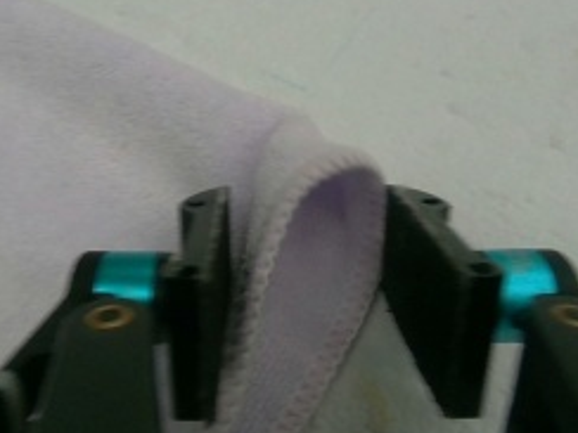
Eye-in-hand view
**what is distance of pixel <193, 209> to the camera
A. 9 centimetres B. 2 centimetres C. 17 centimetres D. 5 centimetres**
A

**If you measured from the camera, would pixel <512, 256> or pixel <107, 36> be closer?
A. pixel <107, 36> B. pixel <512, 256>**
B

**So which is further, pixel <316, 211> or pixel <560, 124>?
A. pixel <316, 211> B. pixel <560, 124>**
B

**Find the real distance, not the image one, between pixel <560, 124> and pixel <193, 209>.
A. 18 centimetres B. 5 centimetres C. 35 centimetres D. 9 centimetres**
D

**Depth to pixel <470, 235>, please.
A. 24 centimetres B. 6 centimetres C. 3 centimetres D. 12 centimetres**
D

